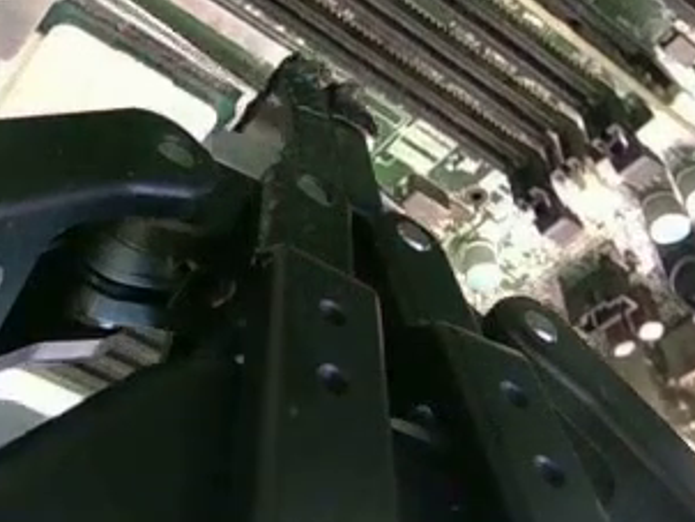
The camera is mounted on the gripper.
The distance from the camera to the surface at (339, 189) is 13 cm.
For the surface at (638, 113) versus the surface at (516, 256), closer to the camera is the surface at (638, 113).
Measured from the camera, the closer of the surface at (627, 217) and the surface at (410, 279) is the surface at (410, 279).
